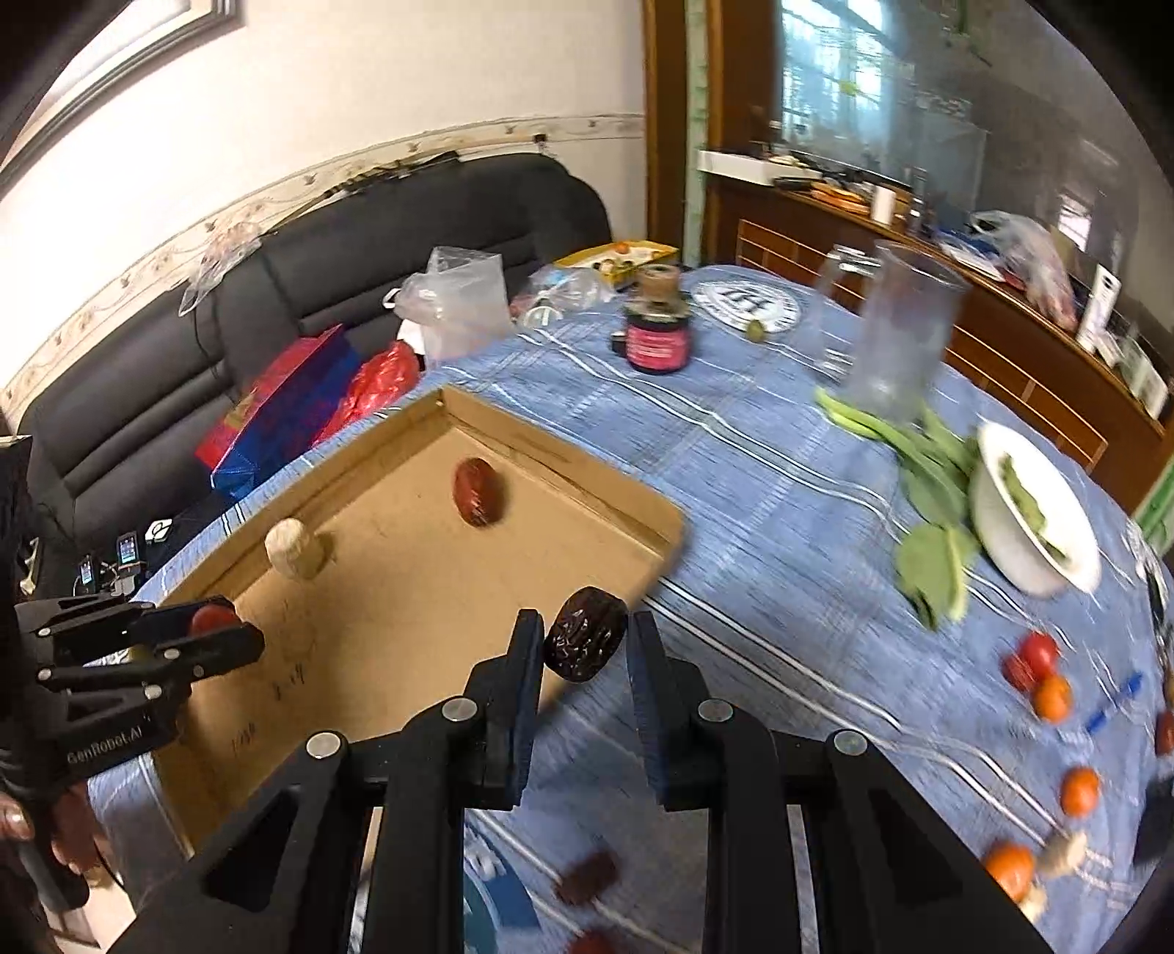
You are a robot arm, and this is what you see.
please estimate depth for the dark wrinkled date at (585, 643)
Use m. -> I'd estimate 0.113 meters.
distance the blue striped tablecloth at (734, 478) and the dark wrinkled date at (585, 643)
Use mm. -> They're about 205 millimeters apart.
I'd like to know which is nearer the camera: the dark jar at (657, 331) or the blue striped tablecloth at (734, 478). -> The blue striped tablecloth is nearer.
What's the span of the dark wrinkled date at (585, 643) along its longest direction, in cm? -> About 2.6 centimeters.
